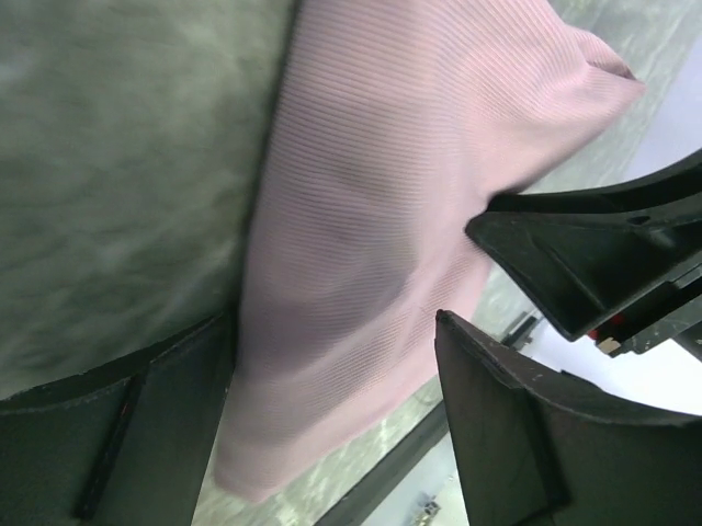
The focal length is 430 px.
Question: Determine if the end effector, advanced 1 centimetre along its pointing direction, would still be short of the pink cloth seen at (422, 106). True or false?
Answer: True

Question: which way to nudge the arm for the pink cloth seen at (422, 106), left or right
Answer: Right

